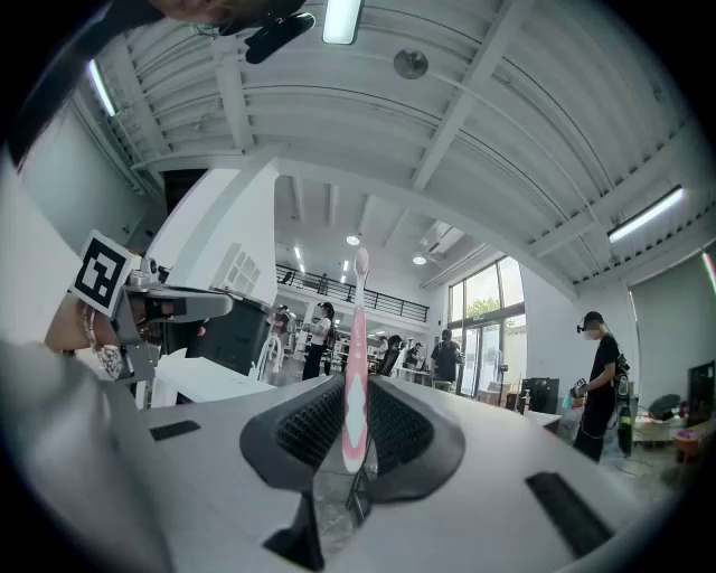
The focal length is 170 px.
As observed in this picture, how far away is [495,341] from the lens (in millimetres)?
4265

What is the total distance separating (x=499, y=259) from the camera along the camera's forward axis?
4.80 meters

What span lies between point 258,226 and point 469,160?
3337 millimetres

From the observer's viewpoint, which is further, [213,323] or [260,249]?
[260,249]

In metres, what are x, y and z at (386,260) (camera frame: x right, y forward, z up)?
(1.351, 8.167, 1.519)

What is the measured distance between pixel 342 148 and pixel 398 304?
696.9cm

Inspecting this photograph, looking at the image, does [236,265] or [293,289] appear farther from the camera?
[293,289]

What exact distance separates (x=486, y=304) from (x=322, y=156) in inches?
245.26

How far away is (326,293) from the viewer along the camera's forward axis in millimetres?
7261

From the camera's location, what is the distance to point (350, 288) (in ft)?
24.67

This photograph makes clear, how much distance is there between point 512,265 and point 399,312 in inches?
191.83

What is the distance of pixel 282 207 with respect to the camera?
22.208ft

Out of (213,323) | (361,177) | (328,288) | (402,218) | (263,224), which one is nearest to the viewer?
(213,323)

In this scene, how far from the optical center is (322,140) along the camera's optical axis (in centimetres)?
135.7

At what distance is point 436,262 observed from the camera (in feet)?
22.73

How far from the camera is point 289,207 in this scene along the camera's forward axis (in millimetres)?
6712

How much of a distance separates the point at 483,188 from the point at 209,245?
2.64 m

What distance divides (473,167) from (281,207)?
767.9cm

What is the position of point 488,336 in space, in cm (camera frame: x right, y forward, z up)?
(419.6, 460.0, -147.2)

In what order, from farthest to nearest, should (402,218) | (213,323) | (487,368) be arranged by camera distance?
(402,218), (487,368), (213,323)

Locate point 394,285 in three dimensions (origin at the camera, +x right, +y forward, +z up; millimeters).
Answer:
(1681, 7933, 239)

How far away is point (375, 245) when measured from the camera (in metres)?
8.22

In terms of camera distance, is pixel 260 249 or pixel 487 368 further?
pixel 487 368
